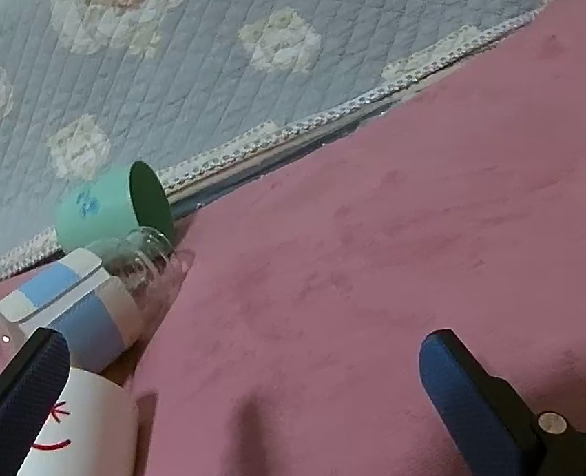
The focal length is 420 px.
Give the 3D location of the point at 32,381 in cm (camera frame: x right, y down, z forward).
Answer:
(-5.9, 3.5, 8.0)

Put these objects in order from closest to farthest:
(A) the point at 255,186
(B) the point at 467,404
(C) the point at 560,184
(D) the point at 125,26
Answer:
(B) the point at 467,404 < (C) the point at 560,184 < (A) the point at 255,186 < (D) the point at 125,26

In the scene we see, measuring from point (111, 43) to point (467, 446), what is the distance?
54.9 cm

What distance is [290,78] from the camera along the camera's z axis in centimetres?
47.0

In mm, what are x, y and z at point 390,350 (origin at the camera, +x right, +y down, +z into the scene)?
(41, 47, 170)

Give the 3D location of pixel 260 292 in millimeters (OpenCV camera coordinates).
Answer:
(-19, 32, 246)

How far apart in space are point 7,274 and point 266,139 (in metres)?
0.375

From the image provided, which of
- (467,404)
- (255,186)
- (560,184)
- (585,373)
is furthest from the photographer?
(255,186)

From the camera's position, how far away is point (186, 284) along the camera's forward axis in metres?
0.295

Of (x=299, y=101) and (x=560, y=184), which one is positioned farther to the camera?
(x=299, y=101)

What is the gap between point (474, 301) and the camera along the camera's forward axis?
17.2 centimetres

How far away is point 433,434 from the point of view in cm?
13.0

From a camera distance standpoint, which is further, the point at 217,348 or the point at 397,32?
the point at 397,32

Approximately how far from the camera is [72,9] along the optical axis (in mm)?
441

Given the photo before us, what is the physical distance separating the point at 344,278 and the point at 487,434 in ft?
0.489

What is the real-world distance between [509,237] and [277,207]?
0.613 feet

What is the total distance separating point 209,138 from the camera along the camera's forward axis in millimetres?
472

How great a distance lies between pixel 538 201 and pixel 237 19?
0.409 m

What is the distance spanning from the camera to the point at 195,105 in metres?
0.475

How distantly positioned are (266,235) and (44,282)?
0.513 ft

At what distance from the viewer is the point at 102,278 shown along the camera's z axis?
0.248m

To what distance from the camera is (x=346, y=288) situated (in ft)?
0.709

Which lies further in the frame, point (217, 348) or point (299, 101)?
point (299, 101)
